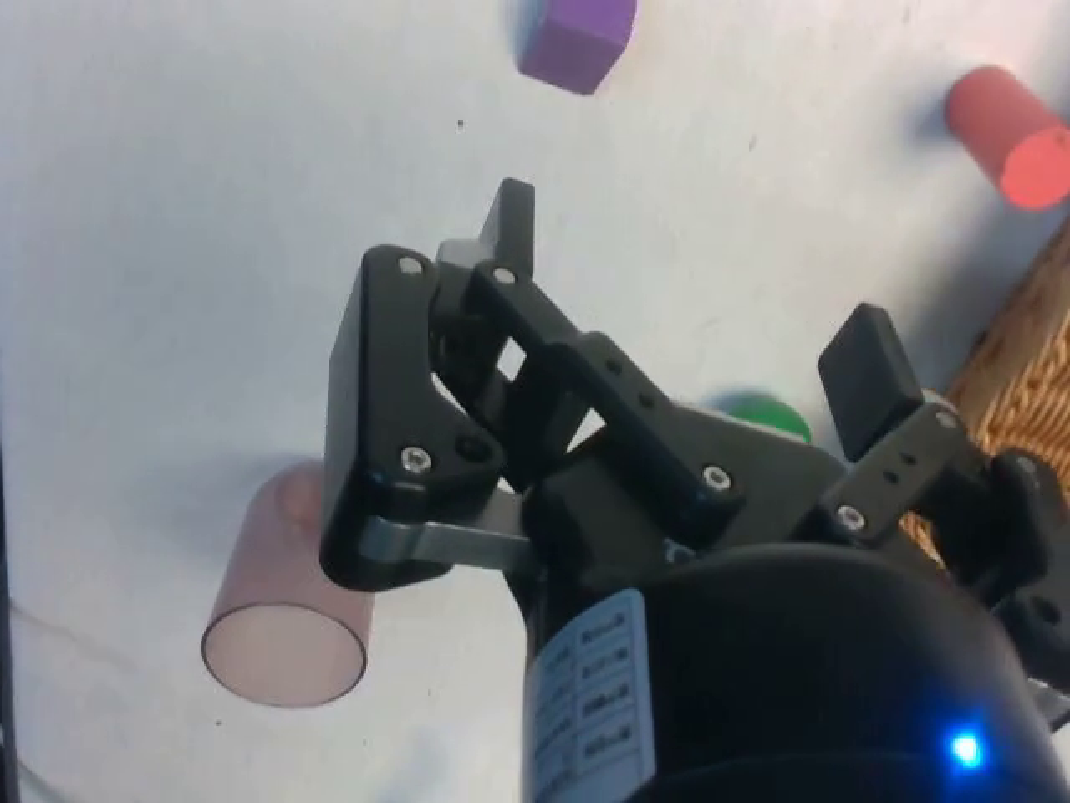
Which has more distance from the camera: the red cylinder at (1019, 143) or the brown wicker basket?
The brown wicker basket.

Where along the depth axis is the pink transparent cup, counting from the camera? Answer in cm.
42.0 cm.

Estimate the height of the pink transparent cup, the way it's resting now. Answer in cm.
10.3 cm.

